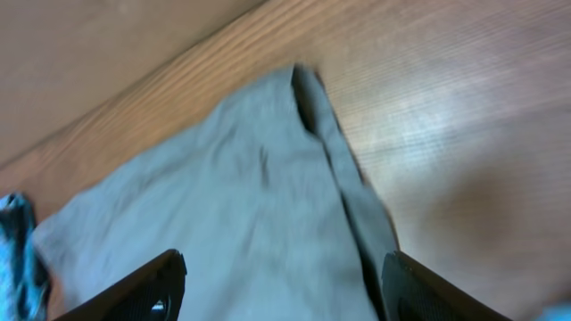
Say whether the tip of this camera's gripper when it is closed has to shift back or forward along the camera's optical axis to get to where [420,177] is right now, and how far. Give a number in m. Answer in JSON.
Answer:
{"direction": "forward", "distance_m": 0.116}

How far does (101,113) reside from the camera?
417 millimetres

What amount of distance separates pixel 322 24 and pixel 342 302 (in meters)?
0.24

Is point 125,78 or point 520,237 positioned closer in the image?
point 520,237

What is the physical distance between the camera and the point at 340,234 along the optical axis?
9.50 inches

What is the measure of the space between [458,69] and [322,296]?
0.21 metres

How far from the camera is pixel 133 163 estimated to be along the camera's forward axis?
1.248 ft

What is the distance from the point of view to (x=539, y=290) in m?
0.18

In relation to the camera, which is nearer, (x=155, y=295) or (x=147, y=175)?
(x=155, y=295)

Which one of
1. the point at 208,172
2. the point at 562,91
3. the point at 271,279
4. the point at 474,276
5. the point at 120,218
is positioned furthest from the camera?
the point at 120,218

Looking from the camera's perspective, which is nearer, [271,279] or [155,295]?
[155,295]

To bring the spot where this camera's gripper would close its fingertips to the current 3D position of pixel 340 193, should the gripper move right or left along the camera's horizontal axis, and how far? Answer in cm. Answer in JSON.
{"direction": "right", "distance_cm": 4.8}

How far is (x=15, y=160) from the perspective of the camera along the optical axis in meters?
0.57

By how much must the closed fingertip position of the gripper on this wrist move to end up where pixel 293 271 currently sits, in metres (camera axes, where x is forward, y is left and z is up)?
(0.168, -0.010, -0.067)

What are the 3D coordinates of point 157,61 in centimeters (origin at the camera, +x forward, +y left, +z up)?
(34.0, 14.8, 11.5)

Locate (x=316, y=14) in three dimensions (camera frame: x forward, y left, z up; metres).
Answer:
(0.251, -0.029, 0.126)

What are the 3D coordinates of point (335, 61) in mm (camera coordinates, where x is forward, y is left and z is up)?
(243, -44, 83)

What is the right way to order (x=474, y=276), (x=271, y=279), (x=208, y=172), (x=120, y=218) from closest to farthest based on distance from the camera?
(x=474, y=276), (x=271, y=279), (x=208, y=172), (x=120, y=218)

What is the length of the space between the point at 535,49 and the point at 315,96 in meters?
0.15

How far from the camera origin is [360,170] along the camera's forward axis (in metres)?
0.23

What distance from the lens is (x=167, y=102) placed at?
346 millimetres

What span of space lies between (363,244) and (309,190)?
0.06 metres

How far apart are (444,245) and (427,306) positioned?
16.1 centimetres

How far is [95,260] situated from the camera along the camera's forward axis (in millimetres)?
429

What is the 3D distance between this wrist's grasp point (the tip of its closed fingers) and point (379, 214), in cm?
15.1

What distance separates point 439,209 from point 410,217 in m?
0.02

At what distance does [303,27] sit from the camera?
25.6 cm
